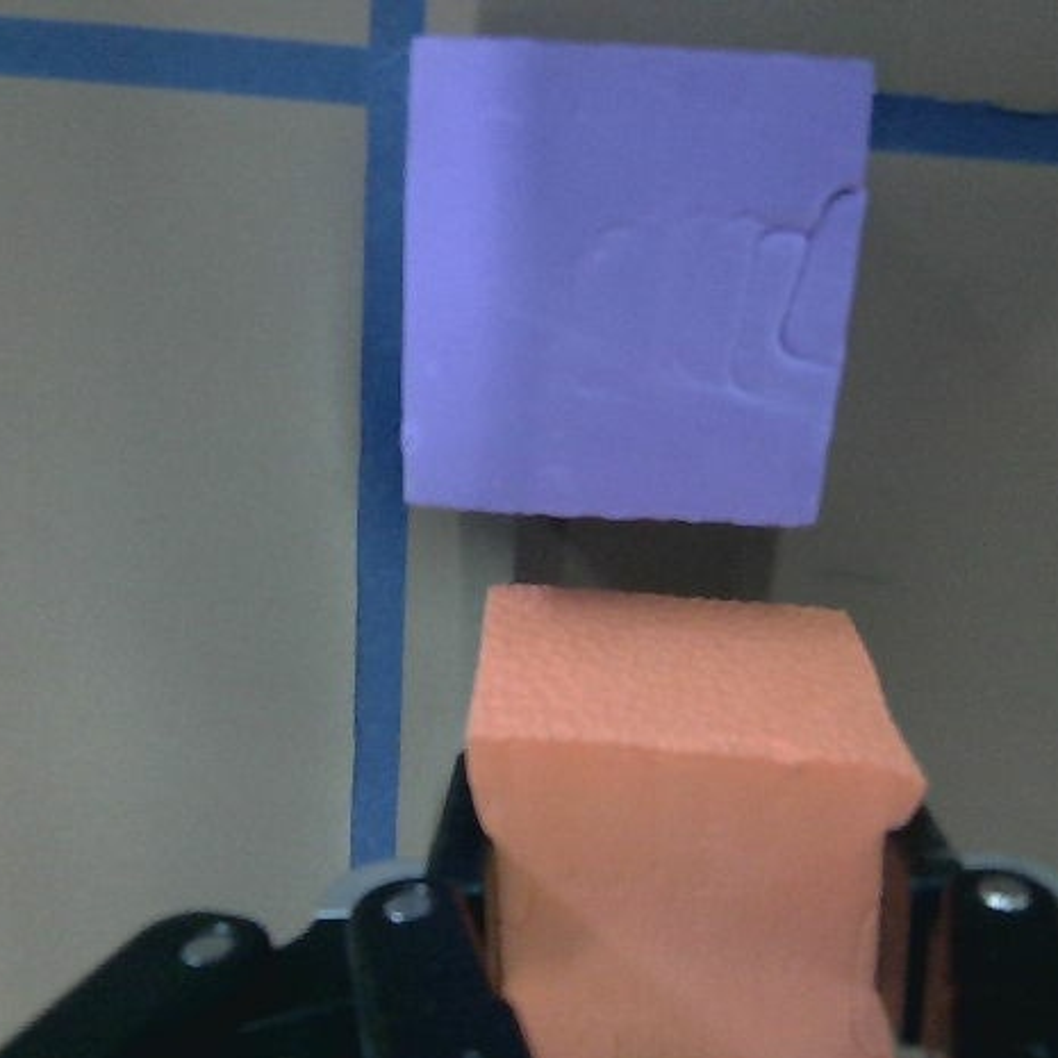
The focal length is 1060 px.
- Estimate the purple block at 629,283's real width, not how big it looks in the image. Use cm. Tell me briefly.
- Around 6.1 cm across.
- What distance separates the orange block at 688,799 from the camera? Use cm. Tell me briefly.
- Depth: 13.5 cm.
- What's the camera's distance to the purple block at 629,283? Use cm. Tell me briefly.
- Maybe 14.3 cm.
